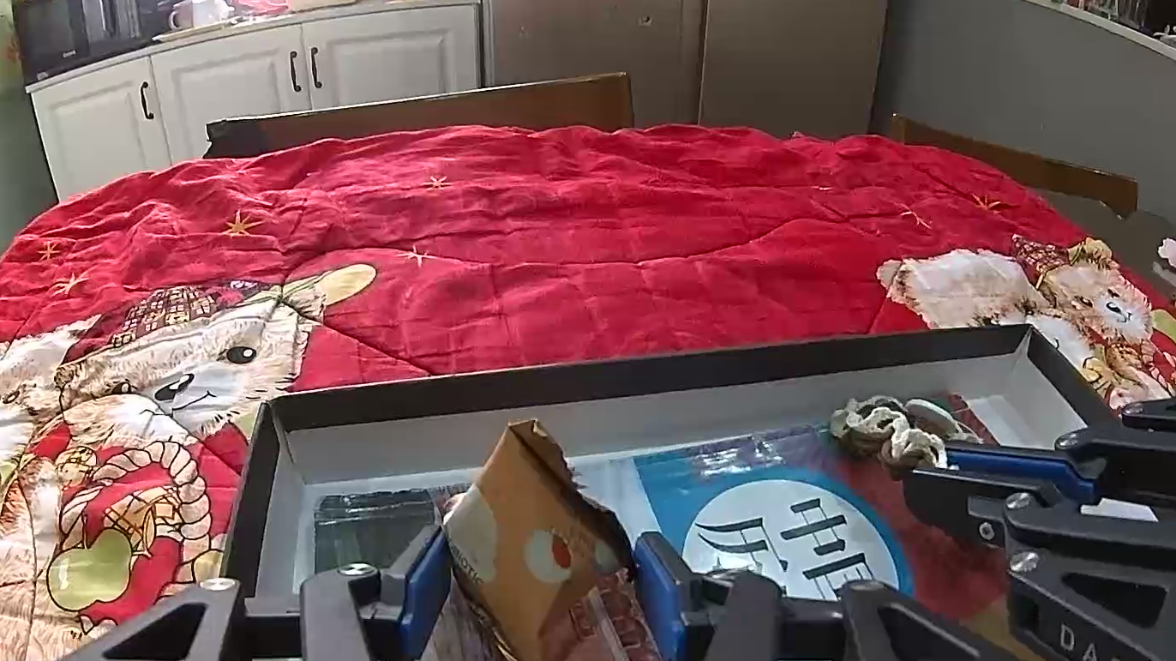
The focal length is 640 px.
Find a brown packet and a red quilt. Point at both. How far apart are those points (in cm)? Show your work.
Brown packet: at (531, 546), depth ≈ 13.2 cm
Red quilt: at (50, 468), depth ≈ 21.4 cm
Gap in the image plane ≈ 20.9 cm
Depth gap = 21.4 − 13.2 = 8.2 cm
Total distance = √(gap in the image plane² + depth gap²) = √(20.9² + 8.2²) = 22.5 cm
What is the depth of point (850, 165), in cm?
47.0
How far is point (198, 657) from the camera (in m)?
0.07
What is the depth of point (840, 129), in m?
1.32
